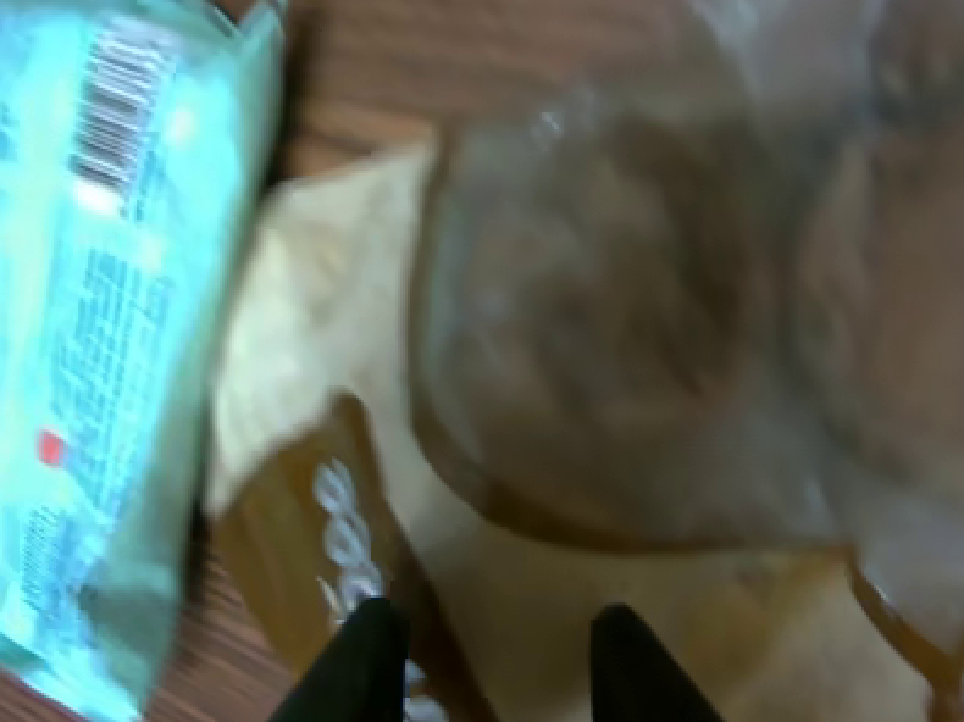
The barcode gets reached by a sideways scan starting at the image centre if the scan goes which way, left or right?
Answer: left
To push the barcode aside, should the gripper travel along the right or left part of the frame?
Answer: left
